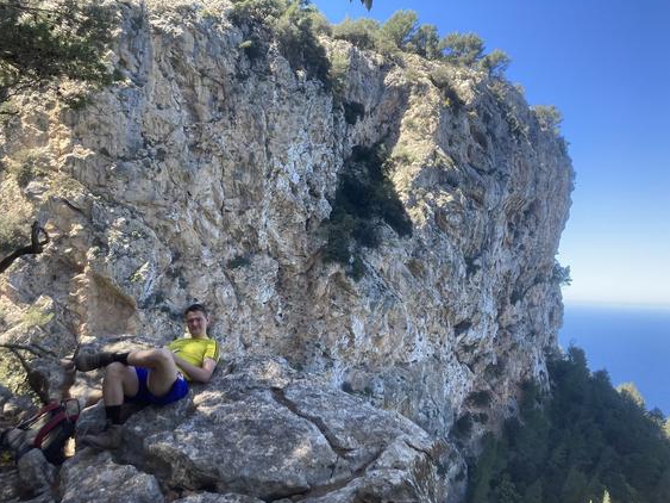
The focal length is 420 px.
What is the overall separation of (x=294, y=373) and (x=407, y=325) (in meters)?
20.4

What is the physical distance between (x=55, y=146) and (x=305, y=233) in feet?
40.0

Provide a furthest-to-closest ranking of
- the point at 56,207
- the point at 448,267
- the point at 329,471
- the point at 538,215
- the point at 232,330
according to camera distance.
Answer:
the point at 538,215
the point at 448,267
the point at 232,330
the point at 56,207
the point at 329,471

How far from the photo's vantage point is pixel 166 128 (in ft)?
61.2

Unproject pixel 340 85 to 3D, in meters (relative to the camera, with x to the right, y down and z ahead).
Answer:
(0.40, -10.62, 27.04)

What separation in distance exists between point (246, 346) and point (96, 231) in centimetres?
874

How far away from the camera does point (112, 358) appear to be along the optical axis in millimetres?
4740

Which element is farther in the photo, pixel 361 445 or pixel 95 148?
pixel 95 148

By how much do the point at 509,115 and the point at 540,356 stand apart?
26.0 meters

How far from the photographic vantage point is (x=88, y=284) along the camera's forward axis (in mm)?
15556

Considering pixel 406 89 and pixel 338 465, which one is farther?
pixel 406 89

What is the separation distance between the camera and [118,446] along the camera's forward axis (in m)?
4.45

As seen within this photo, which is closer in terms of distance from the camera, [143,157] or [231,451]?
[231,451]

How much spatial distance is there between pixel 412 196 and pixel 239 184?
12.2 metres

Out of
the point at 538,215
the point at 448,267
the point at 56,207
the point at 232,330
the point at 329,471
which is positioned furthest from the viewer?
the point at 538,215

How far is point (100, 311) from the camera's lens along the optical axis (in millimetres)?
15918

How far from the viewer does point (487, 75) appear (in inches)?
1557

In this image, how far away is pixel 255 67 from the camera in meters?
22.4

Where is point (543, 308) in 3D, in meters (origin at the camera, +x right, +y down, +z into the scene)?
(24.11, 6.55, 48.08)

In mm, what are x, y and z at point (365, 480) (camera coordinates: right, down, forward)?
(294, 2166, 3922)

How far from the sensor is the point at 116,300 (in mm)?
16207

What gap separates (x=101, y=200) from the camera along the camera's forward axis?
53.5ft

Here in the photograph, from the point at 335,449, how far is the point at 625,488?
42.8 metres
